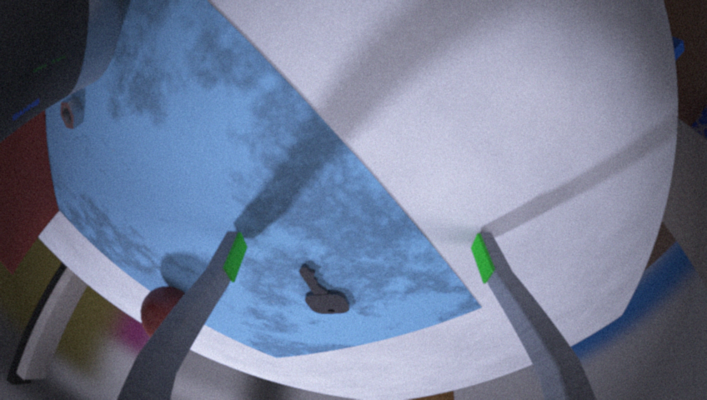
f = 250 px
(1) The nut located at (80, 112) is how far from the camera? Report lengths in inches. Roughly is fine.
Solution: roughly 2 in
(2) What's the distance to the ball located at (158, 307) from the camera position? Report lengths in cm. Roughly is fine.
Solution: roughly 11 cm
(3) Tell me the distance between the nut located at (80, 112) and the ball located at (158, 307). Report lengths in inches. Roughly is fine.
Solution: roughly 5 in
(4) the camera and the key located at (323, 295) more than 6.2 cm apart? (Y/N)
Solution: Y
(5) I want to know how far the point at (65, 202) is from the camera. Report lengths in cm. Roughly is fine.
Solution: roughly 10 cm
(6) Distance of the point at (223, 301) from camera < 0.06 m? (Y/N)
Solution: N
